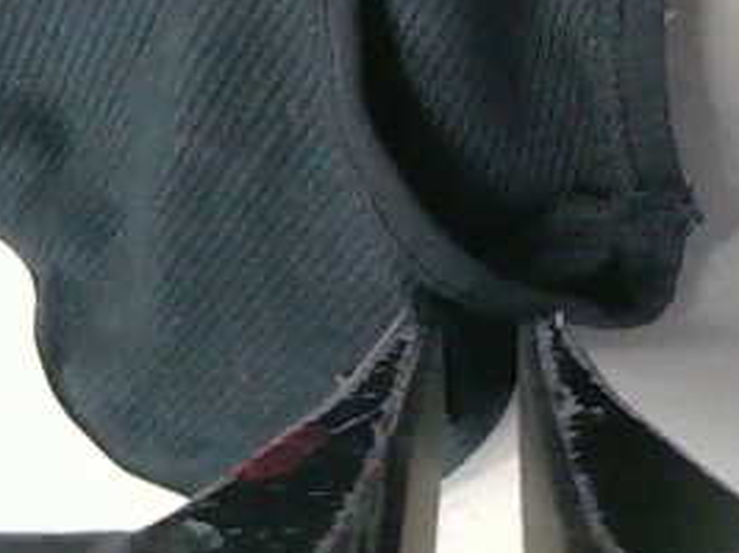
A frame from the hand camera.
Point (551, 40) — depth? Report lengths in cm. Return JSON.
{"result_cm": 12.0}
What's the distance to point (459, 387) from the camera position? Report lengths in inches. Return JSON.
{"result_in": 5.9}
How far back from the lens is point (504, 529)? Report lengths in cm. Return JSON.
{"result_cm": 17.8}
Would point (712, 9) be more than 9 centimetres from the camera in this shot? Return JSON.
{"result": true}
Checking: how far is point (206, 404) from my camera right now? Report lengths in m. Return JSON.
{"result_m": 0.174}
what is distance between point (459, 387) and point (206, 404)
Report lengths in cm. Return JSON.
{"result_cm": 4.4}
